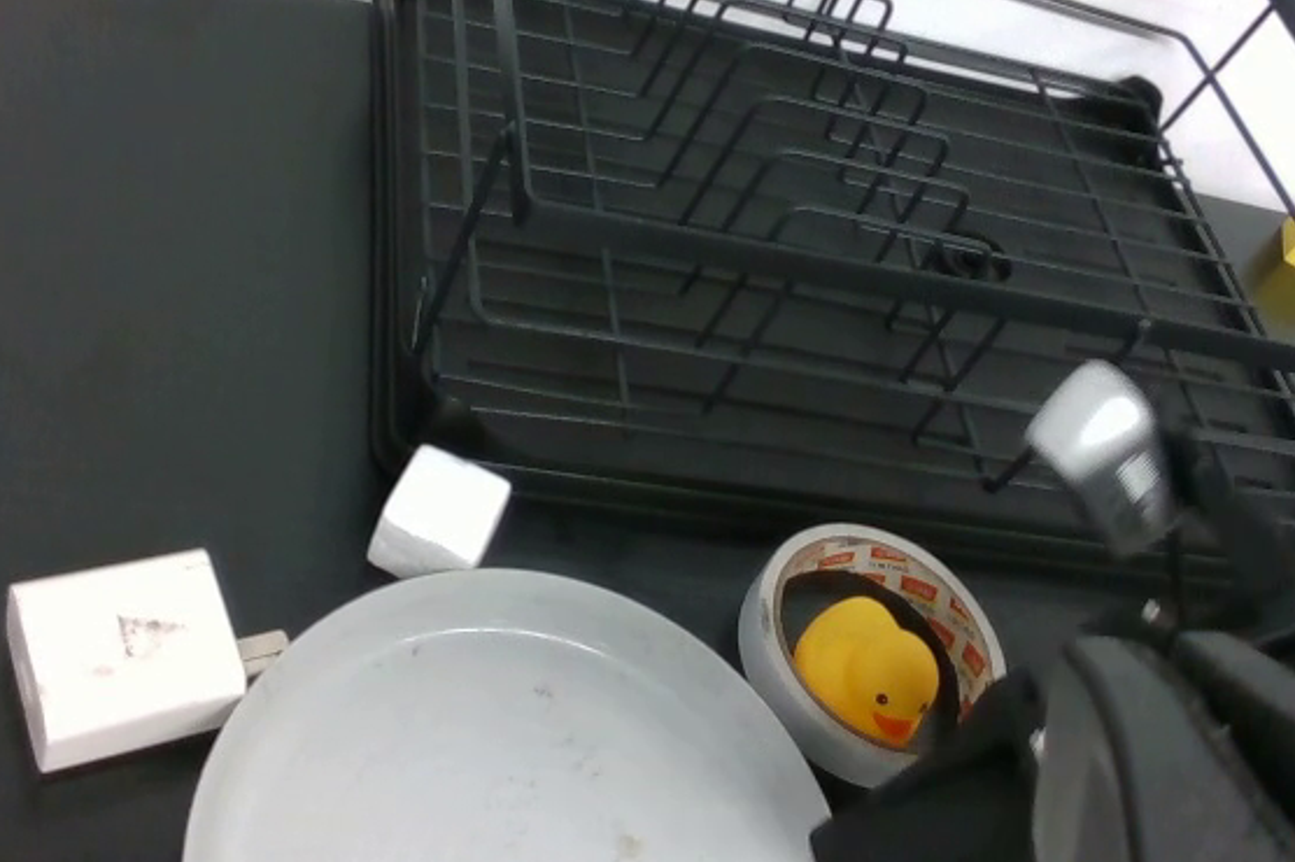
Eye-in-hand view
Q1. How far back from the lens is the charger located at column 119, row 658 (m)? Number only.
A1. 0.384

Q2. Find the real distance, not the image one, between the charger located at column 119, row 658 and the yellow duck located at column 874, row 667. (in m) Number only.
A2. 0.238

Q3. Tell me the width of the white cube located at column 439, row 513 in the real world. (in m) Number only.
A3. 0.035

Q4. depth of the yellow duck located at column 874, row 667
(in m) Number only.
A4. 0.470

